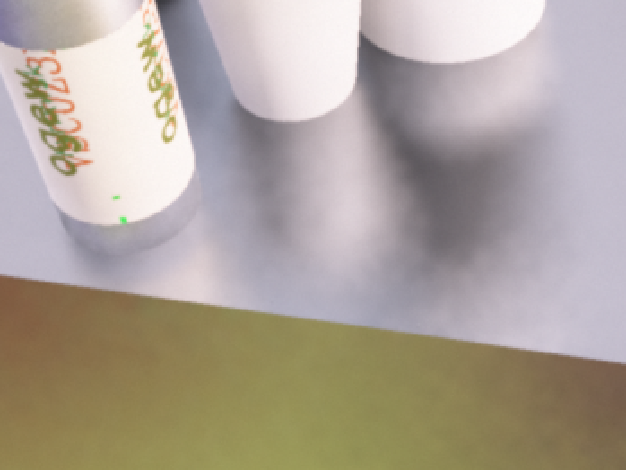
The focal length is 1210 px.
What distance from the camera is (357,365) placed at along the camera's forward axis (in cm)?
38.8

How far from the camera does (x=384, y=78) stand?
442 millimetres

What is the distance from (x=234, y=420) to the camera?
0.436 metres

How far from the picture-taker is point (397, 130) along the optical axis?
424 mm
